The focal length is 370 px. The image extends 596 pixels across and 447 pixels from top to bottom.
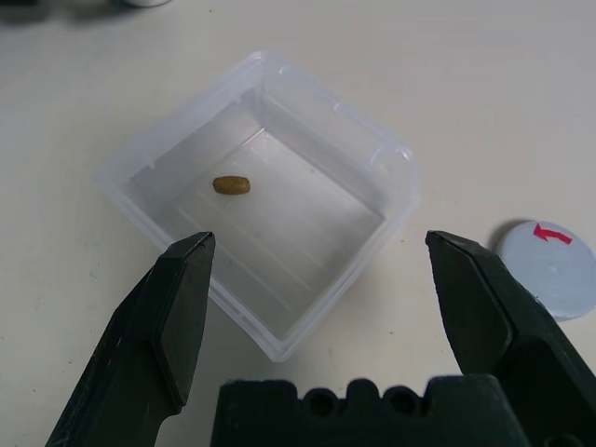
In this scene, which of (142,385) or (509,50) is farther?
(509,50)

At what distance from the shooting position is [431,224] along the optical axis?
19.5cm

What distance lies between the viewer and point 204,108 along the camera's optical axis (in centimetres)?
19.6

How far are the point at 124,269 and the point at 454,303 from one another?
5.94 inches

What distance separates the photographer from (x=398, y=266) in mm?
184

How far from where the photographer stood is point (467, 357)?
9.3cm

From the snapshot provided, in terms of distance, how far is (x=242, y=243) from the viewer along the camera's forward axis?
0.187m

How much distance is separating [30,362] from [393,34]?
0.296 meters

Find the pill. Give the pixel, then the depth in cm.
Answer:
(231, 184), 19.7 cm

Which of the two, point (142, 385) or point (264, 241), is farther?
point (264, 241)

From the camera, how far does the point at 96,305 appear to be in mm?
172

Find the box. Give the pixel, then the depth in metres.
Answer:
(372,163), 0.204 metres

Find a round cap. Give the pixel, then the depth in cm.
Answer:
(549, 270), 17.9 cm

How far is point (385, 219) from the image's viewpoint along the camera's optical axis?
0.643ft

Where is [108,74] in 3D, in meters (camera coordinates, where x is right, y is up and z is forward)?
(-0.124, 0.100, 0.247)

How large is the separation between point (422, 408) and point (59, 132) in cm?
24.6

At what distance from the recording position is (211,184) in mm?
204

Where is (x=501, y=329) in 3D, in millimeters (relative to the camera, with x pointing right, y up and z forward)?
(46, -23, 79)

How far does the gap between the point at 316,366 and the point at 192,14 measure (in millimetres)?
265

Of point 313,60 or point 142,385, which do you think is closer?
point 142,385
